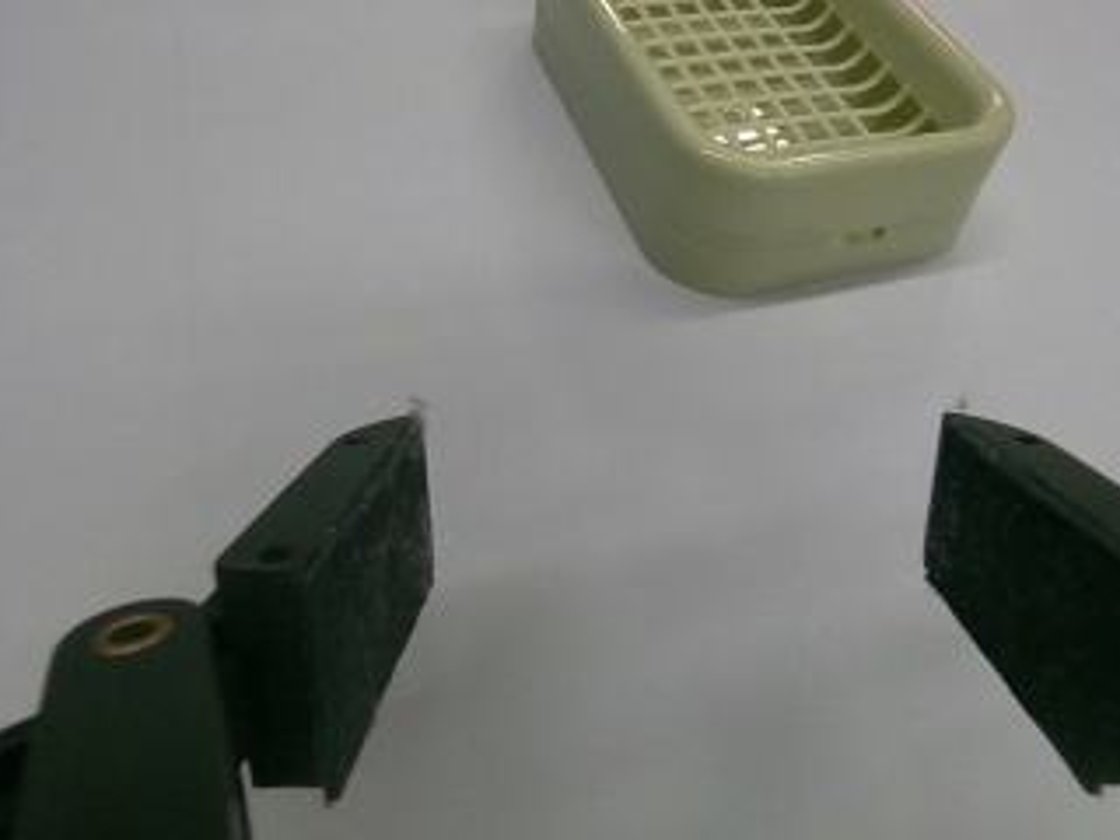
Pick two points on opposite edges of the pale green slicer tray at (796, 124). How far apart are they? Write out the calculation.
Real size ≈ 9.3 cm
Opposite edges: (589, 147), (999, 147)
Apparent size = 999 − 589 = 410 px
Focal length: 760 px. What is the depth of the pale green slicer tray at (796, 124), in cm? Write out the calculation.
Distance from the camera = focal length × real size ÷ apparent size = 760 × 9.3 ÷ 410 = 17.2 cm
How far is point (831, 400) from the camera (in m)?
0.158
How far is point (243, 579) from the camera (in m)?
0.066
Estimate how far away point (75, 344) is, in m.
0.148
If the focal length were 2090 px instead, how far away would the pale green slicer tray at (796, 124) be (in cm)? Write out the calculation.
Distance from the camera = focal length × real size ÷ apparent size = 2090 × 9.3 ÷ 410 = 47.4 cm
